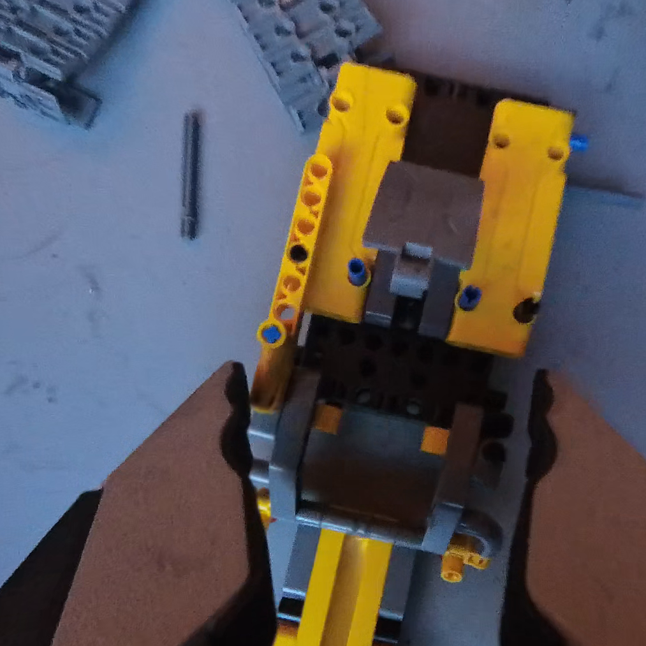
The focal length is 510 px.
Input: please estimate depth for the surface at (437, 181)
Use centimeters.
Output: The image puts the surface at (437, 181) at a depth of 13.9cm.
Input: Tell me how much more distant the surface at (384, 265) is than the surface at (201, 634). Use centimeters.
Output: In this image, the surface at (384, 265) is behind the surface at (201, 634) by roughly 8.0cm.
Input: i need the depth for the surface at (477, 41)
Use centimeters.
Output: In camera coordinates, the surface at (477, 41) has a depth of 19.7cm.
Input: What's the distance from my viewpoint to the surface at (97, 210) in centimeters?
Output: Relative to the camera, the surface at (97, 210) sits at a depth of 20.5cm.
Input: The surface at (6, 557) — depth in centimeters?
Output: The estimated depth of the surface at (6, 557) from the camera is 18.6cm.
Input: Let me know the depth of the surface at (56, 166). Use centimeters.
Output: Measured from the camera, the surface at (56, 166) is 21.0cm away.
